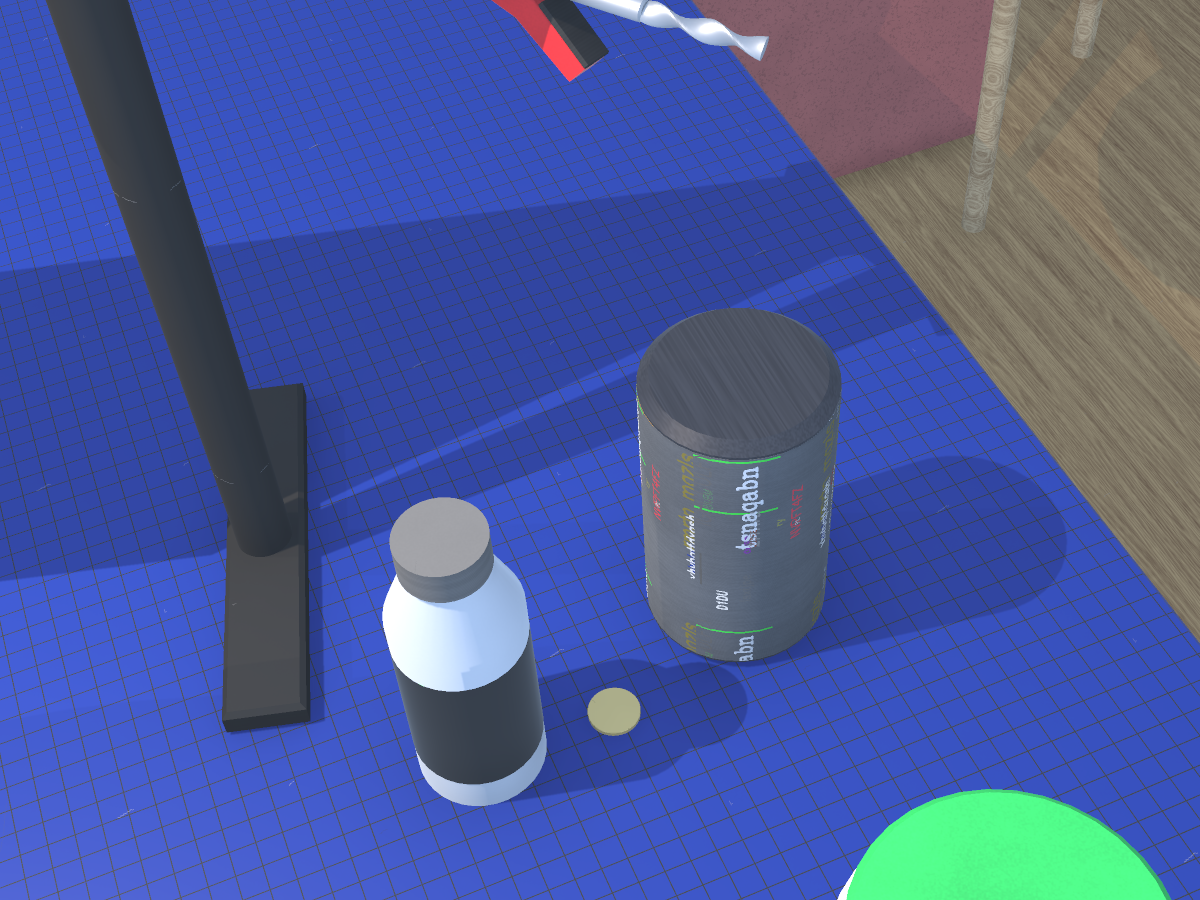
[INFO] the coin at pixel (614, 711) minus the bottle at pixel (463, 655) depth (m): 0.086
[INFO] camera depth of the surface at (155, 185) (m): 0.504
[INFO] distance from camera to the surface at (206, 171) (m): 0.810
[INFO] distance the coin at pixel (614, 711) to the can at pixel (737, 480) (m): 0.115
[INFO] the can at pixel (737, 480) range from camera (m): 0.530
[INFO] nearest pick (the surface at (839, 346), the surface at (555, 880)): surface at (555, 880)
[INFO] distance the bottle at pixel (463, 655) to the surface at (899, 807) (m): 0.165
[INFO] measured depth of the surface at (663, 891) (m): 0.556
